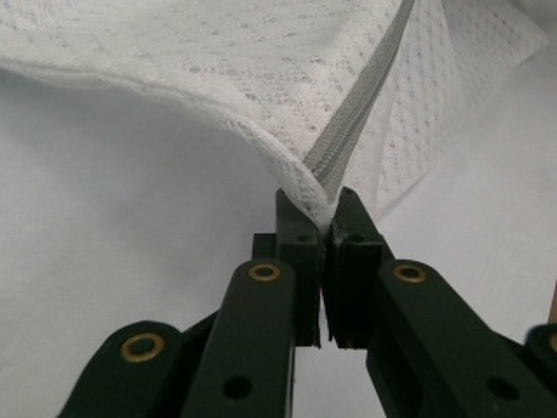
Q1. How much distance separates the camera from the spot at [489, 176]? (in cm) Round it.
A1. 20 cm

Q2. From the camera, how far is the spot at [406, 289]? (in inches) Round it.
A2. 3 in

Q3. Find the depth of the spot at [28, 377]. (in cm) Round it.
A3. 10 cm

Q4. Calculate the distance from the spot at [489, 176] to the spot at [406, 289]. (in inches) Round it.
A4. 6 in

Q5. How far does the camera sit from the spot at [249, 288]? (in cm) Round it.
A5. 7 cm

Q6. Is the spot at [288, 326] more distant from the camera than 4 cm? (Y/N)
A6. Y

